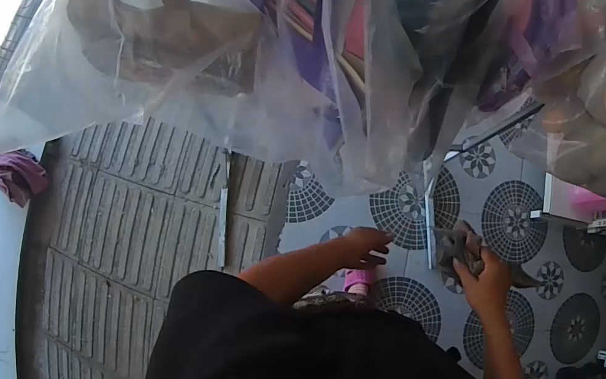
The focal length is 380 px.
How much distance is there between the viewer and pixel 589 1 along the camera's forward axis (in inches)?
11.18

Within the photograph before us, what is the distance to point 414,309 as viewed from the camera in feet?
4.444

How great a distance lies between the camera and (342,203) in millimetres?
1390

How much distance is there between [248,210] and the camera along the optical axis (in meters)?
1.370

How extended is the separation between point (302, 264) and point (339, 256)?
0.286 feet

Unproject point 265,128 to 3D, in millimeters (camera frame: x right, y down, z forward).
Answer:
(-72, -114, 714)

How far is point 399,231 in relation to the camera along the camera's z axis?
55.08 inches

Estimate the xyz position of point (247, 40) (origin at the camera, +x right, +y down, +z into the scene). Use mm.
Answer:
(-75, -178, 436)

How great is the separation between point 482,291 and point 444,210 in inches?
38.04

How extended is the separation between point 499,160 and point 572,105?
3.659ft

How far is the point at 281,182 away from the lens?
138.2cm

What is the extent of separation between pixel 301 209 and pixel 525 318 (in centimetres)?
107.4

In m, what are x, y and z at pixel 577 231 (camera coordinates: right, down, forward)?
(1.291, 0.253, 1.457)

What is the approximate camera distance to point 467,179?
145.1 centimetres

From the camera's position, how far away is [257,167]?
4.549 ft

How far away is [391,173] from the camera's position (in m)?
0.526
